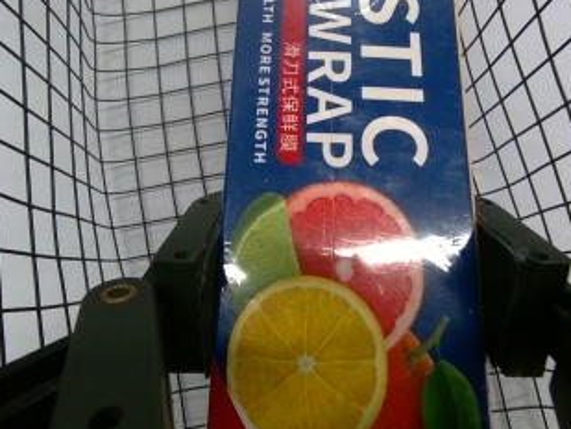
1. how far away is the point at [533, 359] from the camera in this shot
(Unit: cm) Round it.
7 cm
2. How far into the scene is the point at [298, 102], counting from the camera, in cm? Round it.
9 cm
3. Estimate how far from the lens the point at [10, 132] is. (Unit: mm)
183 mm
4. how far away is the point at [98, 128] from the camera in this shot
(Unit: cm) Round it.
18 cm
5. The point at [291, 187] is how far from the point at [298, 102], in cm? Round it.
2 cm
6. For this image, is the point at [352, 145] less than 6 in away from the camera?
Yes
